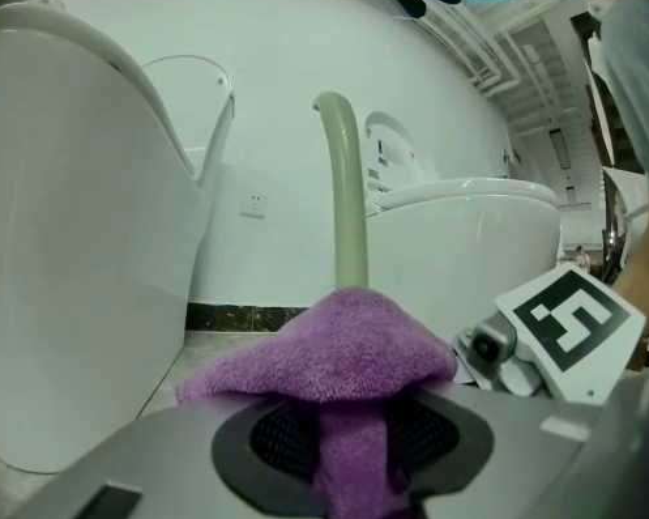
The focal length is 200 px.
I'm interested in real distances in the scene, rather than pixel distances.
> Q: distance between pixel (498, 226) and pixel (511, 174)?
The distance is about 183.5 cm.
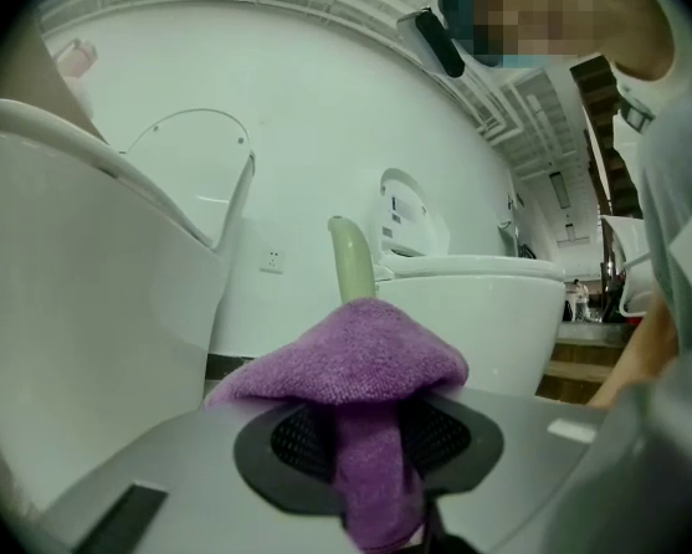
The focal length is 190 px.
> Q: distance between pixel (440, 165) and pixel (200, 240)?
The distance is about 147.1 cm.
